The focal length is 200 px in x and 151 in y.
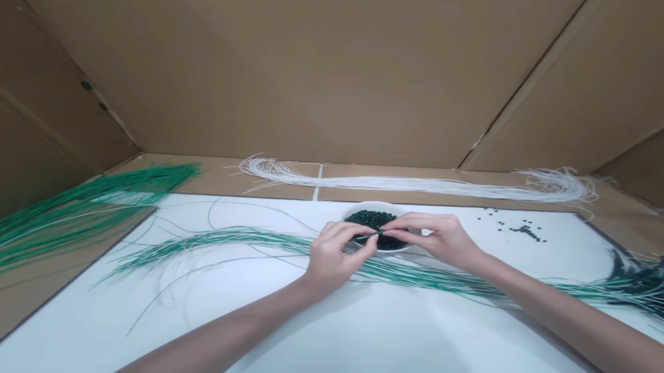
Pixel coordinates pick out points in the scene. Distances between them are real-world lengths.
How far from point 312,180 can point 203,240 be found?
0.232 meters

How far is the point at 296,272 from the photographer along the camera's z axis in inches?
10.22

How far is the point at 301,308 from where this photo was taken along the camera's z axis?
7.69 inches

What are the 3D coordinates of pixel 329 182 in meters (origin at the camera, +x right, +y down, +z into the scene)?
(-0.004, -0.010, 0.419)

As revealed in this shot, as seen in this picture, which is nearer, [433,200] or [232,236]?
[232,236]

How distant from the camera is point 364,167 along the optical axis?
1.670 feet

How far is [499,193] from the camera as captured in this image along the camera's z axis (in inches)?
15.62

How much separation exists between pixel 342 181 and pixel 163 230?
1.049 ft

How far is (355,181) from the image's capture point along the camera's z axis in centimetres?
42.6

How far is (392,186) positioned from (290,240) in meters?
0.240

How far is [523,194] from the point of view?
39.9 cm

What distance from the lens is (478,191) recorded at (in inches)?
15.65

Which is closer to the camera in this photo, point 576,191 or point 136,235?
point 136,235

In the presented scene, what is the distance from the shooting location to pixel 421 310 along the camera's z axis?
0.211 metres

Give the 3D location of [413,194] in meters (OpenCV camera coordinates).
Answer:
(0.159, 0.020, 0.385)

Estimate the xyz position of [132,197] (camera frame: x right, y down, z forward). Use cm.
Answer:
(-34.3, 2.6, 35.5)

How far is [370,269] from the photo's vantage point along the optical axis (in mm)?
251

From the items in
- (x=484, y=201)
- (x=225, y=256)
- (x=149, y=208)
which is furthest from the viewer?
(x=484, y=201)

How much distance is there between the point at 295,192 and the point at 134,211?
261mm

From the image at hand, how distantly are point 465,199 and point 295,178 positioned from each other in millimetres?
344

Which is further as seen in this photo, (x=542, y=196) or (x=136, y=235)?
(x=542, y=196)

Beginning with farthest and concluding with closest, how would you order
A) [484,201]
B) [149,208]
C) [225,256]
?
[484,201] → [149,208] → [225,256]

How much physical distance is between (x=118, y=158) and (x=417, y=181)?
647 millimetres
